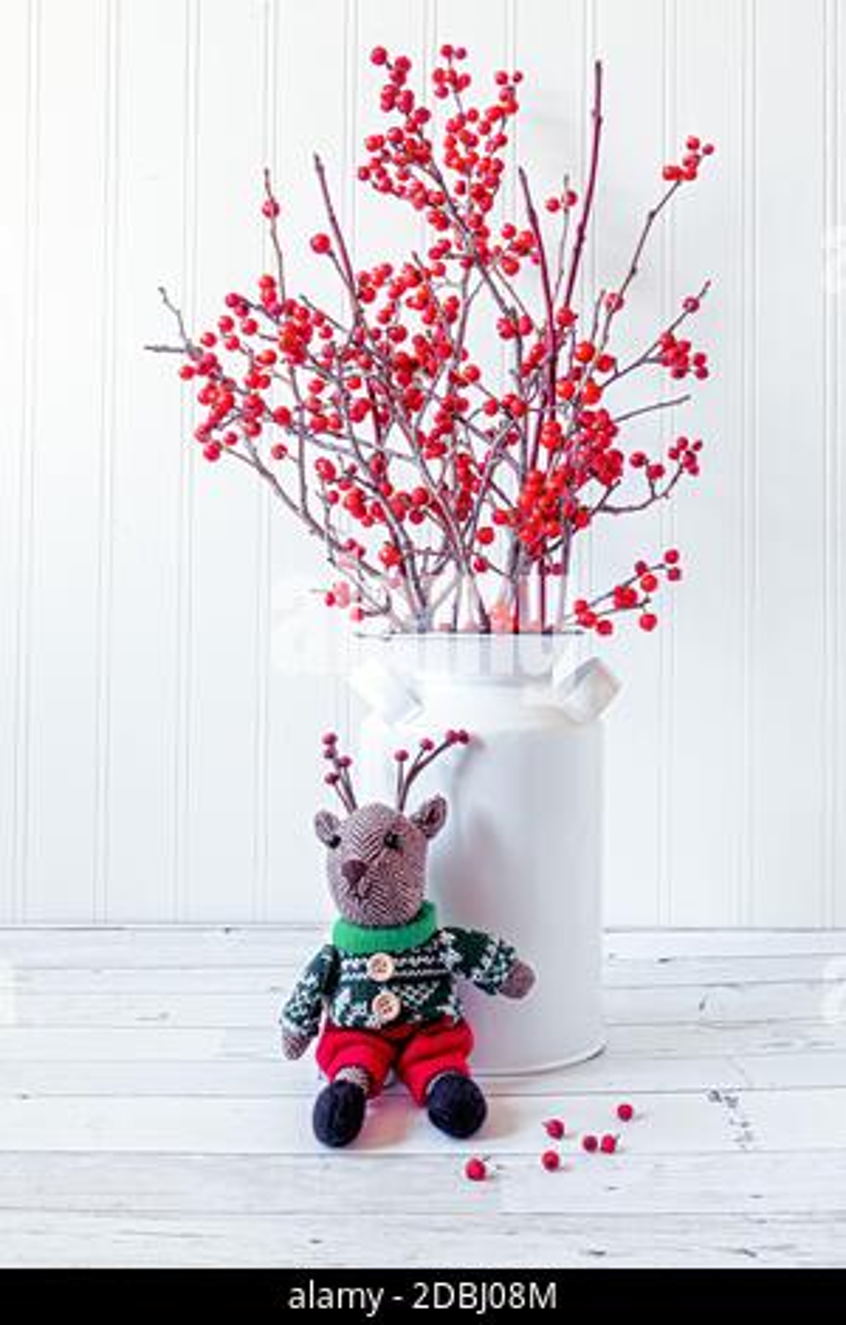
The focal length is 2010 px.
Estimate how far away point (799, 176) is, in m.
1.163
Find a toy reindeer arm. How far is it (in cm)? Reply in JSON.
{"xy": [308, 1002], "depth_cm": 90.5}
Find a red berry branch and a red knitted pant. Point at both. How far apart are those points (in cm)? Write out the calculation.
Red berry branch: pixel (421, 390), depth ≈ 98.5 cm
Red knitted pant: pixel (399, 1052), depth ≈ 89.6 cm
Offset in the image plane ≈ 30.7 cm
Depth offset = 98.5 − 89.6 = 8.9 cm
Total distance = √(offset in the image plane² + depth offset²) = √(30.7² + 8.9²) = 32.0 cm
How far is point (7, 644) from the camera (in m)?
1.177
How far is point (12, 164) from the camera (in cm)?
117.0
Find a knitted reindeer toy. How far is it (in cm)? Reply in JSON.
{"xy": [393, 965], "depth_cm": 89.7}
